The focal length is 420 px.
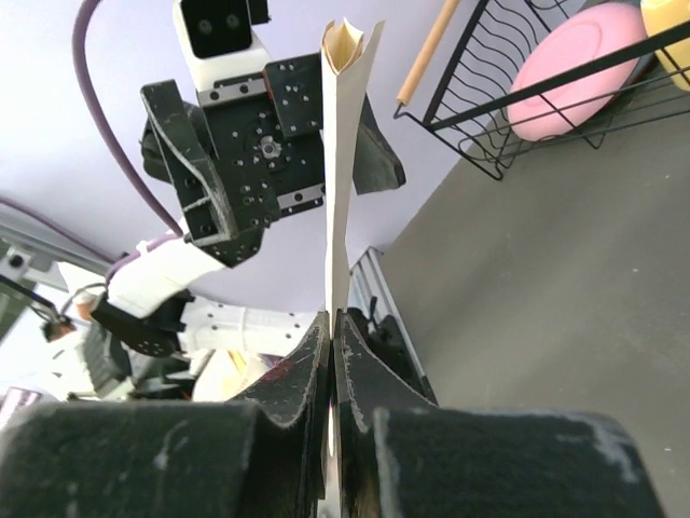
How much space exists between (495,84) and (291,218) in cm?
44.8

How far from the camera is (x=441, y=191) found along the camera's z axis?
2.543 feet

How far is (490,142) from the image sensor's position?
2.336 feet

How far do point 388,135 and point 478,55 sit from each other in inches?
7.74

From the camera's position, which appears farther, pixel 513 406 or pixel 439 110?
pixel 439 110

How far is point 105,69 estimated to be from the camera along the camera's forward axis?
64.8 cm

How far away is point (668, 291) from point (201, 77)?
440 millimetres

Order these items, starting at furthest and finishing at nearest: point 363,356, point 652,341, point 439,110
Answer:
point 439,110 → point 652,341 → point 363,356

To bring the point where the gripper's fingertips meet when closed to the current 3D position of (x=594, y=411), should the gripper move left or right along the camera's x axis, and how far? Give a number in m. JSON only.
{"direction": "right", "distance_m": 0.244}

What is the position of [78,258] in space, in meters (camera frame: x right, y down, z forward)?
(-0.506, -0.008, 0.794)

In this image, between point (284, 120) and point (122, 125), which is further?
point (122, 125)

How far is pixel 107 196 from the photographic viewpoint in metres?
0.755

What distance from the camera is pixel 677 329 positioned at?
0.372 metres

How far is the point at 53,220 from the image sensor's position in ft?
2.506

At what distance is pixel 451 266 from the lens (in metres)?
0.667

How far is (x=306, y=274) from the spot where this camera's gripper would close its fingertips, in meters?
0.778

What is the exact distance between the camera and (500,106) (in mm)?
486

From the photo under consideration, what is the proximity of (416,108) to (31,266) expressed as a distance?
773 millimetres

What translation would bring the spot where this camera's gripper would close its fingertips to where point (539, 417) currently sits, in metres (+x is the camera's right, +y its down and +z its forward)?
(0.019, -0.008, -0.116)

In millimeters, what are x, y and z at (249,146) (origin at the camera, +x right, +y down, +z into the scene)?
(-64, -78, 283)

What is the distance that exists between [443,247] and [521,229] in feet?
0.491

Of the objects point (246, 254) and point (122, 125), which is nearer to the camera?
point (246, 254)

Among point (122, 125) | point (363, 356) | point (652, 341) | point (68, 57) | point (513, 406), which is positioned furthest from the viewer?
point (122, 125)

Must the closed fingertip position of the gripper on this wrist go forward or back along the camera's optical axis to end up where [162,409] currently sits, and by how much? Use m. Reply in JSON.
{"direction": "back", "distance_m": 0.115}

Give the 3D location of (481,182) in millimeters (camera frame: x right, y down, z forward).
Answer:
(223, -130, 690)

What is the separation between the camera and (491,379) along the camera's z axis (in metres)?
0.517

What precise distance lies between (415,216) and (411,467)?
804 mm
